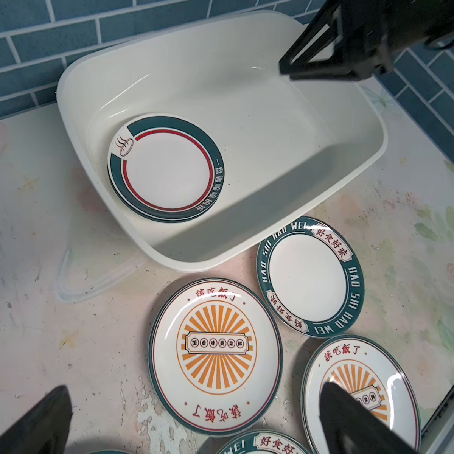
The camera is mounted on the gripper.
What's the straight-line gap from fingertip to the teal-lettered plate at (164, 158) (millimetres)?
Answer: Estimated at 352mm.
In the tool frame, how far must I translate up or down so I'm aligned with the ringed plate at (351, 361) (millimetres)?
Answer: It's 228mm down.
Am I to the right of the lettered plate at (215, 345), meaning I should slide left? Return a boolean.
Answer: False
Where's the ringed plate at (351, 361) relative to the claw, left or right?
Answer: Easy: right.
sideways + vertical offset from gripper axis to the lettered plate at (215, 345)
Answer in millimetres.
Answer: It's 26mm right and 187mm down.
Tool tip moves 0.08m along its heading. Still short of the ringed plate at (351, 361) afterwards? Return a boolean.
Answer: True
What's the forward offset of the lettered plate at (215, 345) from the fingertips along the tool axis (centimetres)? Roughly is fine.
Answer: Roughly 19cm.
